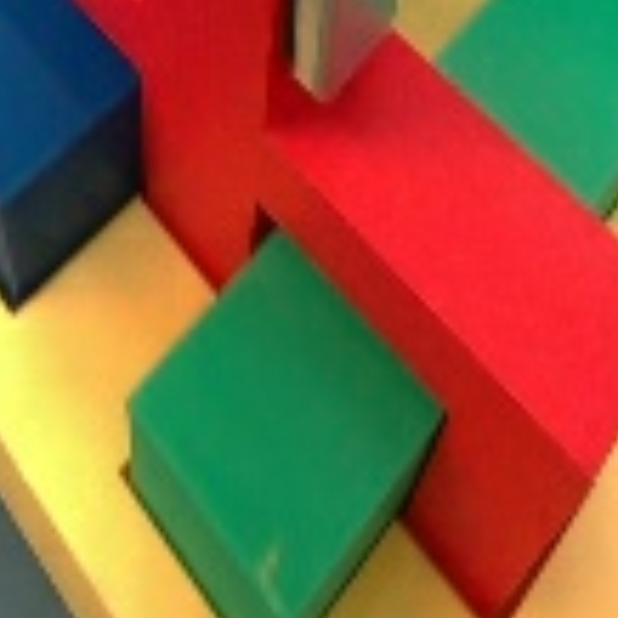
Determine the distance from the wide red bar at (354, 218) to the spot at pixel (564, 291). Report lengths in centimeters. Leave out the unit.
3.2
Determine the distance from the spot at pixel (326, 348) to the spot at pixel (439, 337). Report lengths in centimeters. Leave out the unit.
2.1
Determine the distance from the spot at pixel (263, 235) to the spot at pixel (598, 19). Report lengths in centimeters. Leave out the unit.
7.9
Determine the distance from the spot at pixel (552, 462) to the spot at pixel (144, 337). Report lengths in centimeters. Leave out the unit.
8.2
